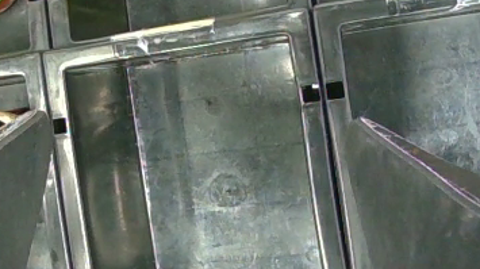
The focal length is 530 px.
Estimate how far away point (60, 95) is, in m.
0.238
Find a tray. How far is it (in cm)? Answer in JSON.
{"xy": [198, 183], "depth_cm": 30.3}
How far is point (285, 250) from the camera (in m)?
0.292
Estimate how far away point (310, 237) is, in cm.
28.8
